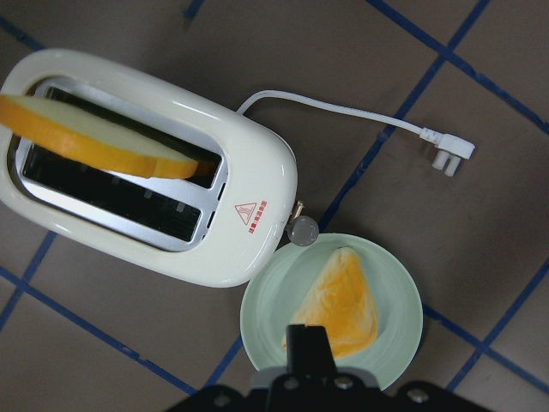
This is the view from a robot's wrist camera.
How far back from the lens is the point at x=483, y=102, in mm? approximately 416 mm
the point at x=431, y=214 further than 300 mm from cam yes
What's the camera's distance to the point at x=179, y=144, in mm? approximately 312 mm
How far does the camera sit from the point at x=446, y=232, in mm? approximately 436 mm
